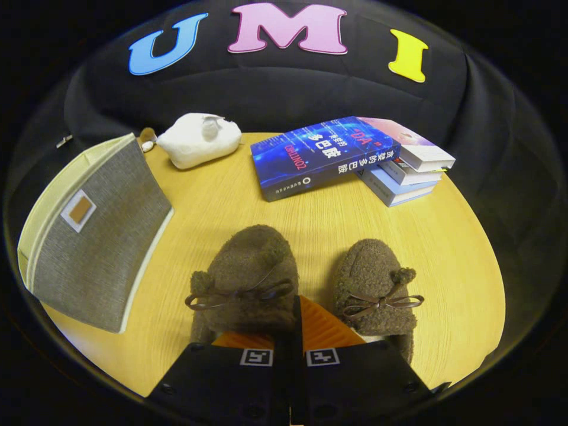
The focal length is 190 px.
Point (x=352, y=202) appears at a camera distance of 32.6 centimetres.
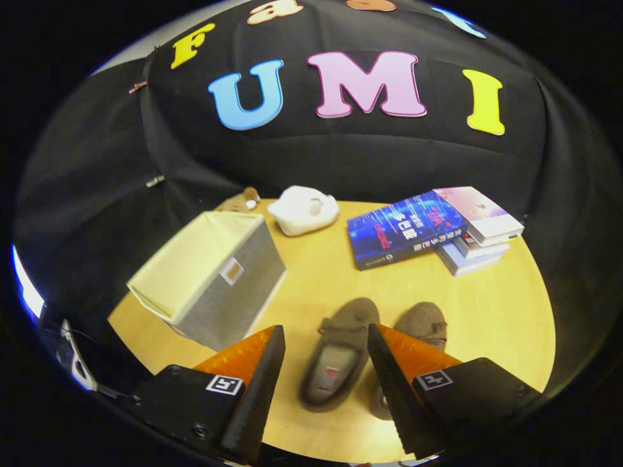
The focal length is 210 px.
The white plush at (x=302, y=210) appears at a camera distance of 54.6 centimetres.
